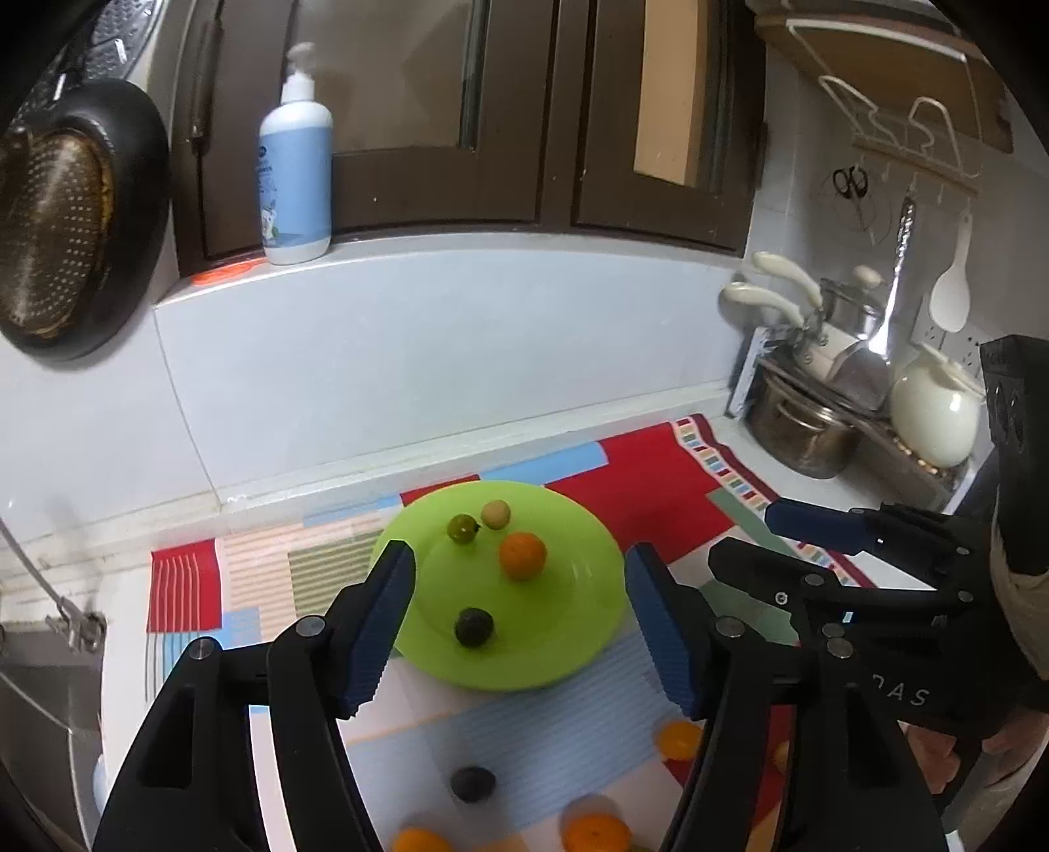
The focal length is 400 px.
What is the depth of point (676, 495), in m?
0.443
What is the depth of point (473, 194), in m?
0.337
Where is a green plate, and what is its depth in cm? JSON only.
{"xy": [555, 619], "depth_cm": 30.4}
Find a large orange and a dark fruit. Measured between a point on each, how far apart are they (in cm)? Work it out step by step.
Large orange: at (522, 551), depth: about 32.5 cm
Dark fruit: at (475, 625), depth: about 27.1 cm
Gap in the image plane: about 5.5 cm
Depth gap = 32.5 - 27.1 = 5.4 cm
Distance = sqrt(gap in the image plane^2 + depth gap^2) = sqrt(5.5^2 + 5.4^2) = 7.7 cm
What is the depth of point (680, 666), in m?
0.071
